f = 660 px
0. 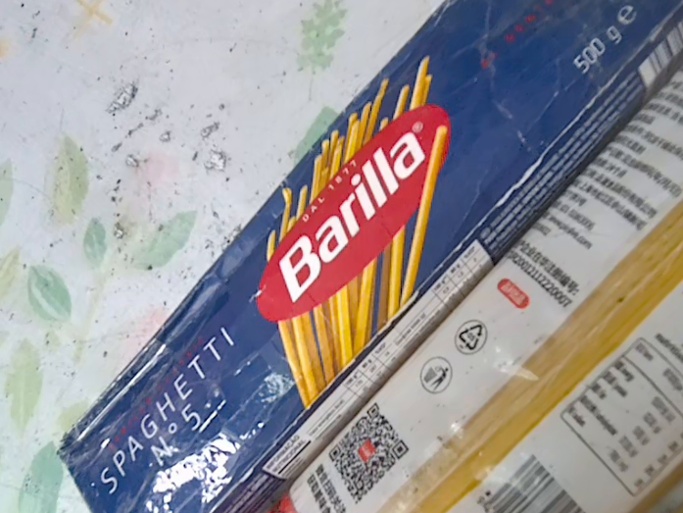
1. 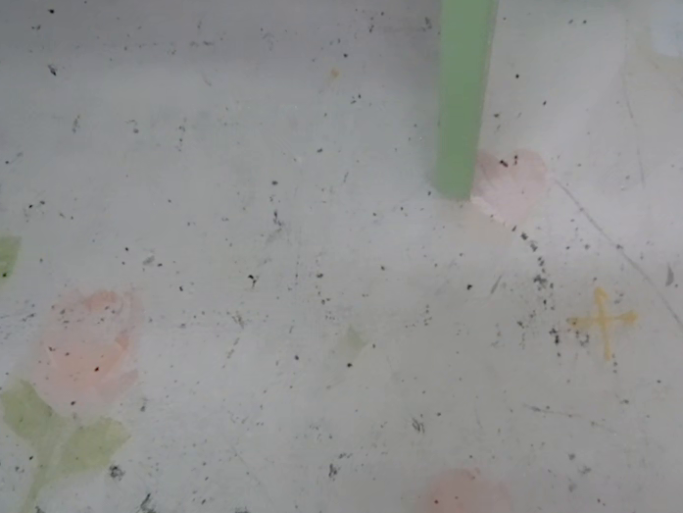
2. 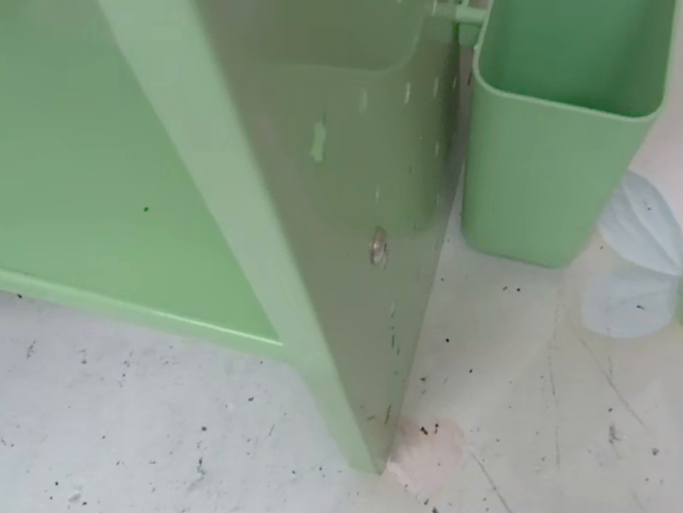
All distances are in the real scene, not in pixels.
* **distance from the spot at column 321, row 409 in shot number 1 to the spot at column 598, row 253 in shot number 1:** 12.2 centimetres
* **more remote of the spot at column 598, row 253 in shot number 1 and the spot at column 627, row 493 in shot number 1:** the spot at column 598, row 253 in shot number 1
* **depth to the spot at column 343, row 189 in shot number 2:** 13.6 centimetres
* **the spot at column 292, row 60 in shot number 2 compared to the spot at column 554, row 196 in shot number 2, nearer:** the spot at column 292, row 60 in shot number 2
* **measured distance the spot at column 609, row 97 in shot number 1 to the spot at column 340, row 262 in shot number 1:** 13.2 centimetres
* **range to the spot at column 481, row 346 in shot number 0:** 19.6 centimetres
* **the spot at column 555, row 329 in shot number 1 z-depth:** 24.6 centimetres
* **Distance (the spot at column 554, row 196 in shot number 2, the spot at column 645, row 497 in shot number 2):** 11.8 centimetres
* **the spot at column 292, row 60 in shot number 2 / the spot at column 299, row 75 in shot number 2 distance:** 0.4 centimetres
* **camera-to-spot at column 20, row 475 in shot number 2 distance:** 28.5 centimetres
